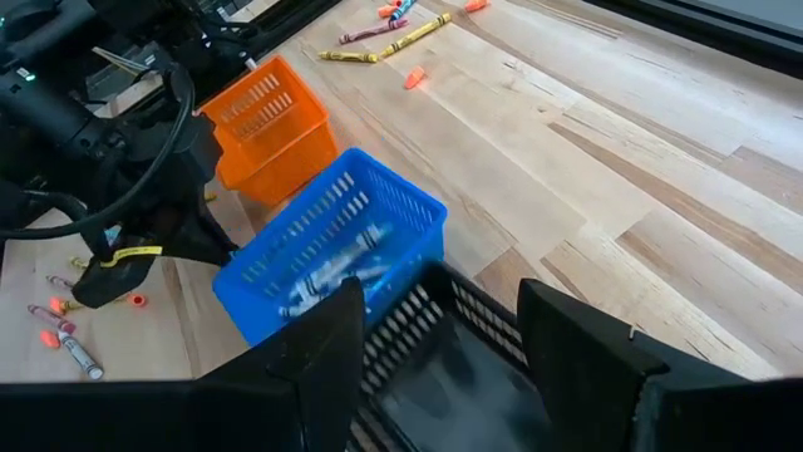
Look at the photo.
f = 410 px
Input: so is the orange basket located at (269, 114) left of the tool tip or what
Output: Yep
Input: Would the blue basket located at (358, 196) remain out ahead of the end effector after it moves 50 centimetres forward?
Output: Nope
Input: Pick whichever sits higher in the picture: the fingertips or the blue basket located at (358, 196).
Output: The blue basket located at (358, 196)
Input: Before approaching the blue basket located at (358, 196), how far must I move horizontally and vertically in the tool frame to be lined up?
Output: Left 5.4 centimetres, then down 4.1 centimetres
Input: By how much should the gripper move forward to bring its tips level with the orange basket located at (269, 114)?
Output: Approximately 39.6 centimetres
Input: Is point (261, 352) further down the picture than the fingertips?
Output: Yep
